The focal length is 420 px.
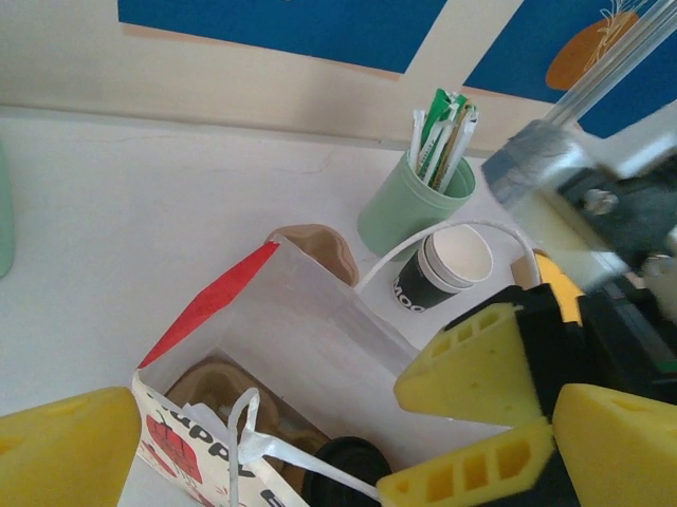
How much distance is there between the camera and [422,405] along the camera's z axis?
181mm

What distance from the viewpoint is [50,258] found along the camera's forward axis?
17.71 inches

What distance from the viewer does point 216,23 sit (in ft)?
1.733

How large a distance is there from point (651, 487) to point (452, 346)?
10.7 cm

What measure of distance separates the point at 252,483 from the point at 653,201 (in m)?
0.201

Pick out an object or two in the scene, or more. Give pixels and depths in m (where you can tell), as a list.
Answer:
- takeout coffee (345,465)
- cup carrier (202,385): 0.404 m

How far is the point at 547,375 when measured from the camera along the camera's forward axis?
160 millimetres

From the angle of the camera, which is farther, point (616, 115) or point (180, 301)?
point (616, 115)

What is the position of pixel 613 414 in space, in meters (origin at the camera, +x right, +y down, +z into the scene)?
(0.050, 0.030, 0.076)

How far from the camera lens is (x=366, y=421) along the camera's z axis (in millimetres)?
359

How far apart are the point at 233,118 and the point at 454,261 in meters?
0.417

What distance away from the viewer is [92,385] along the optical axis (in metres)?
0.404

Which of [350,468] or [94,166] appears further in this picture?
[94,166]

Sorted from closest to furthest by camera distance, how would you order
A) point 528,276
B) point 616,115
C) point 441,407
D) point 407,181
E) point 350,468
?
1. point 441,407
2. point 350,468
3. point 407,181
4. point 528,276
5. point 616,115

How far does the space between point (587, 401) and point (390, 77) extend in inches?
26.67

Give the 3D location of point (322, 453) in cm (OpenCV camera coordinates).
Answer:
(-1.4, 15.9, 32.7)

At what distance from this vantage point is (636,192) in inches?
3.54

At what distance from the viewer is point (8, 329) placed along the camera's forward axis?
1.317 feet
